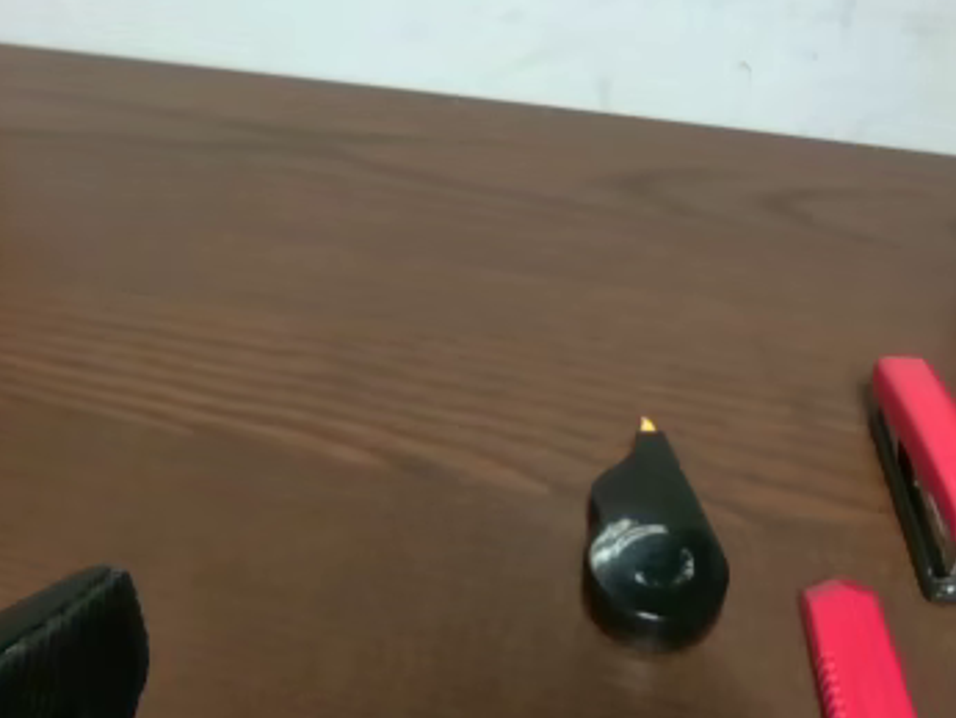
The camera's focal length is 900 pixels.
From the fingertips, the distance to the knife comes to 196 mm.
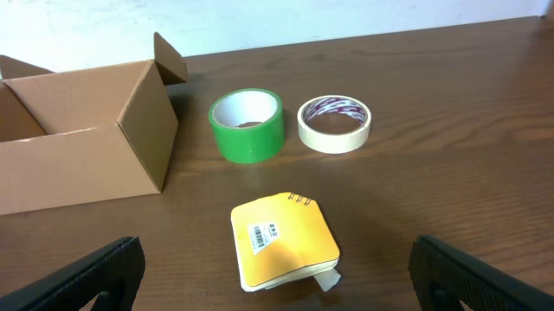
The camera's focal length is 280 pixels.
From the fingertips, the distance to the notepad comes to 143 mm.
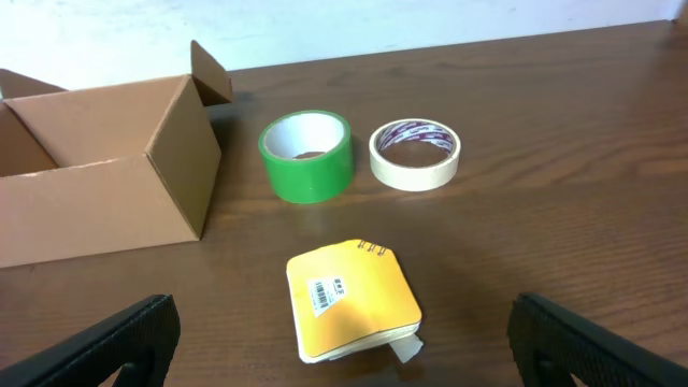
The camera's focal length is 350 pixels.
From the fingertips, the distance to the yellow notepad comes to 143 mm.
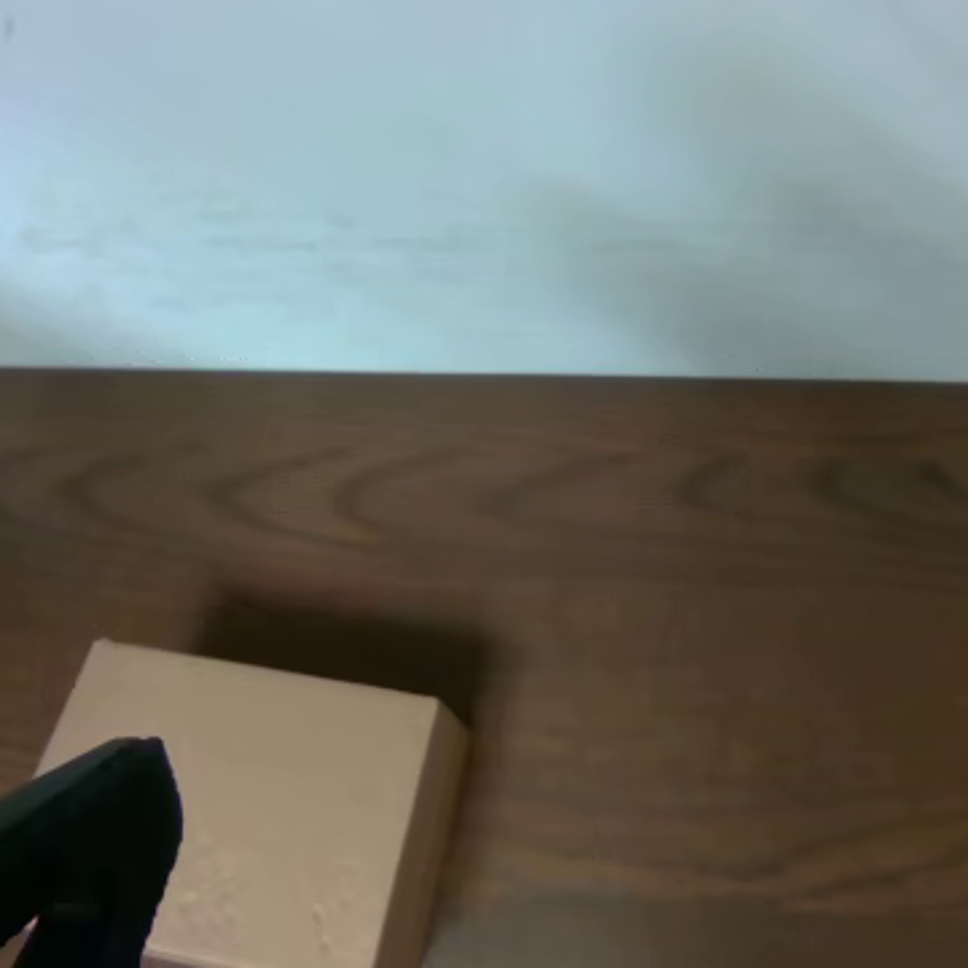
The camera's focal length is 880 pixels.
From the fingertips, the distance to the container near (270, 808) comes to 389 mm.
